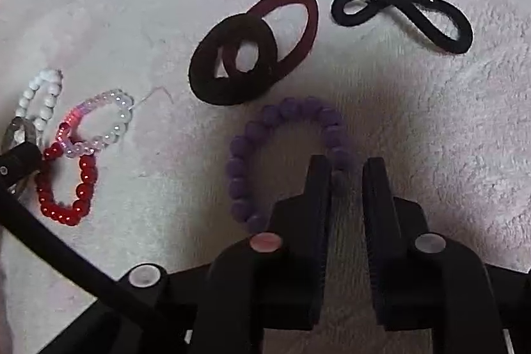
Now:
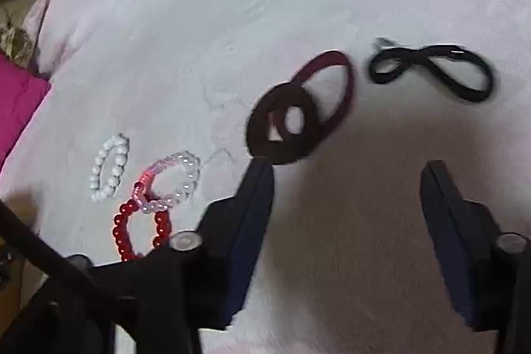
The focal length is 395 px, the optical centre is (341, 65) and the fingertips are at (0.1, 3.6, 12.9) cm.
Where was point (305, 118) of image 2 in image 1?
[259, 54]
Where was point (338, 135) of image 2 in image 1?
[294, 76]
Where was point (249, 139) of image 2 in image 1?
[192, 76]
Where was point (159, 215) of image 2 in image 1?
[84, 159]
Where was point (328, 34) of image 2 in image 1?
out of view
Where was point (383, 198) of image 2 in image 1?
[341, 143]
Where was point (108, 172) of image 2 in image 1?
[34, 114]
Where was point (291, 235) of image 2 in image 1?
[229, 185]
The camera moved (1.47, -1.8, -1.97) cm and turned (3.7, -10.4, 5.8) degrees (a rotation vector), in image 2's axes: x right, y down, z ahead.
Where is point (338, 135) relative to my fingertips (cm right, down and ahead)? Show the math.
Same point in image 1: (294, 76)
Lens distortion: small
Without the rotation = (294, 76) rotated by (-3.7, 10.4, -5.8) degrees = (368, 103)
Parallax in y = 103 - 135 = -32 px
Pixels from centre = 103 - 65 = 38 px
Depth = (focal length × move down - pixels from centre × move ahead) / parallax = (395 × (-1.8) - 38 × (-1.97)) / (-32) = (-711 - (-74.86)) / (-32) = -636.14 / (-32) = 19.9 cm
Right of the camera = (x - centre x) × depth / focal length = (338 - 341) × 19.9 / 395 = -0.2 cm
Down from the camera = (y - centre y) × depth / focal length = (135 - 65) × 19.9 / 395 = 3.5 cm
From the fingertips = (right, down, depth) - fingertips = (-0.2, 3.5, 19.9) - (0.1, 3.6, 12.9) = (-0.3, -0.1, 7.0) cm
If I closed now, would that point be between the fingertips? no
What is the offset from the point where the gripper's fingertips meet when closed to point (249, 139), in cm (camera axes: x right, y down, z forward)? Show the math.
Same point in image 1: (192, 76)
Lens distortion: small
Without the rotation = (192, 76) rotated by (-3.7, 10.4, -5.8) degrees = (272, 111)
Parallax in y = 111 - 139 = -28 px
Pixels from centre = 111 - 65 = 46 px
Depth = (focal length × move down - pixels from centre × move ahead) / parallax = (395 × (-1.8) - 46 × (-1.97)) / (-28) = (-711 - (-90.62)) / (-28) = -620.38 / (-28) = 22.2 cm
Right of the camera ≈ -5.3 cm
Down from the camera ≈ 4.3 cm
From the fingertips = (right, down, depth) - fingertips = (-5.3, 4.3, 22.2) - (0.1, 3.6, 12.9) = (-5.4, 0.7, 9.3) cm
If I closed now, would that point be between the fingertips? no
